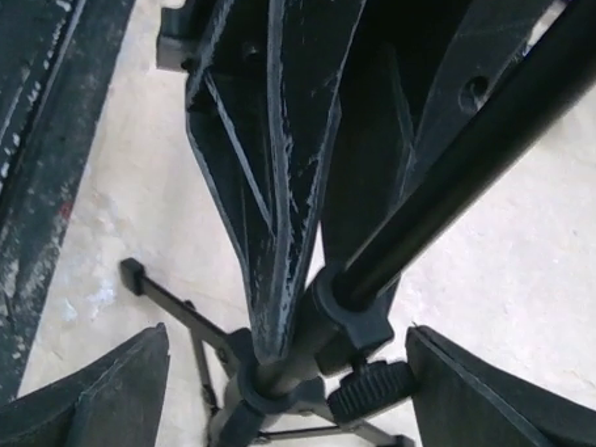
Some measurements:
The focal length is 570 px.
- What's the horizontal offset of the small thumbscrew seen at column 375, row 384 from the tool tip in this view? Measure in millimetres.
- Right 21 millimetres.
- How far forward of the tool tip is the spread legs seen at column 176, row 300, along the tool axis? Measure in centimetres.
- ~10.0 centimetres.
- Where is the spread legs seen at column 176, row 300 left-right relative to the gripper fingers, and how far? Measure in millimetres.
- Left 58 millimetres.
